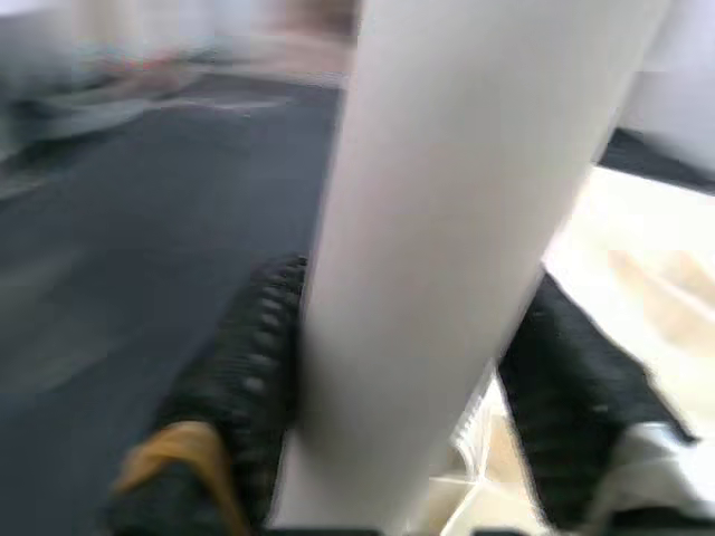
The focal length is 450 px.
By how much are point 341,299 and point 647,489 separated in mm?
46

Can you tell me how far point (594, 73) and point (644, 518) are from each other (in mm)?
56

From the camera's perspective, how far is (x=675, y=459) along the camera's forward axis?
55mm

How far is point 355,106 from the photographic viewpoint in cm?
6.1

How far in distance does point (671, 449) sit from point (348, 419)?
0.145 feet

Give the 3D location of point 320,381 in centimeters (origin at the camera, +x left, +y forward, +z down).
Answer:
(0.6, 7.3, 1.9)

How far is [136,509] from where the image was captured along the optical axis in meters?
0.06

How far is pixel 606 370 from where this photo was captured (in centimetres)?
6.0

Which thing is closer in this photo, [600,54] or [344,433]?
[600,54]

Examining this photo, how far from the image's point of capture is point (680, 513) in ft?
0.18

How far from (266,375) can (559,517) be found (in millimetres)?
47

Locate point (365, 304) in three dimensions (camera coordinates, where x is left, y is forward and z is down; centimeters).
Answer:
(-0.1, 6.4, 0.6)

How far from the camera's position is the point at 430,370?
0.219 ft

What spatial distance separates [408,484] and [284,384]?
0.109 ft

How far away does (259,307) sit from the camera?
7.2 centimetres

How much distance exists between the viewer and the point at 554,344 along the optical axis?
66 millimetres

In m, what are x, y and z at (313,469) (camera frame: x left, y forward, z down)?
(0.008, 0.083, 0.038)

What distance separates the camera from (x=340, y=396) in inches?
2.83
